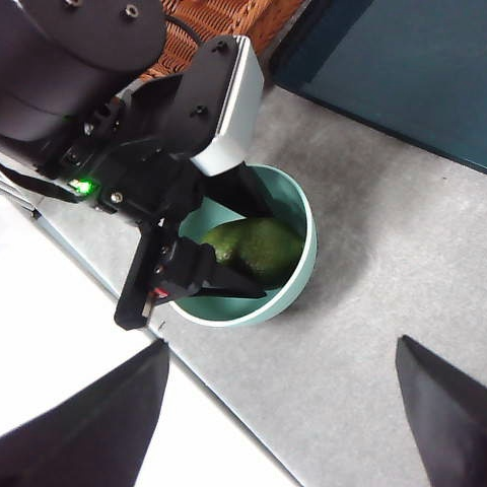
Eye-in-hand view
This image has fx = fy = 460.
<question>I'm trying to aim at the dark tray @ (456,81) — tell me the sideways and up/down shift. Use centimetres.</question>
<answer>13.3 right, 5.9 up</answer>
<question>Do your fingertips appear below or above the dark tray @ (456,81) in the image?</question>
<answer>Below</answer>
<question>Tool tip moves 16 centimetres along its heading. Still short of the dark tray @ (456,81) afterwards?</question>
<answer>Yes</answer>
